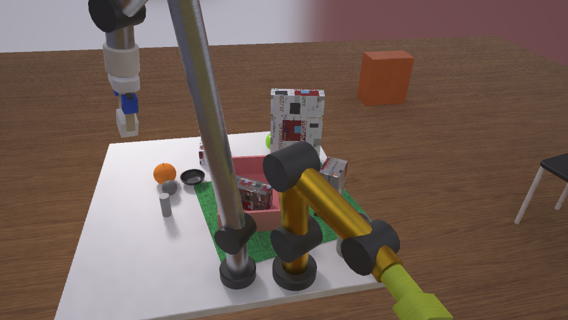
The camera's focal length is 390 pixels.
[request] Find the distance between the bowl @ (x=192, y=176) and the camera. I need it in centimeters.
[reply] 135.5 centimeters
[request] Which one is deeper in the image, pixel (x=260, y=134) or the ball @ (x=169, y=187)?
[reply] pixel (x=260, y=134)
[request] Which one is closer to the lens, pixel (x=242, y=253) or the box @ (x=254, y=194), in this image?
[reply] pixel (x=242, y=253)
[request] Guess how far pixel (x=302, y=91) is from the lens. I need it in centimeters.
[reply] 131.7 centimeters
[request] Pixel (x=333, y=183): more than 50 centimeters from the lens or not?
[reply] yes
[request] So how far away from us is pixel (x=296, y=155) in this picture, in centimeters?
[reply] 82.3 centimeters
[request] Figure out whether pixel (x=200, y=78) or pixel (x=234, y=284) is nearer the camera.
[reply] pixel (x=200, y=78)
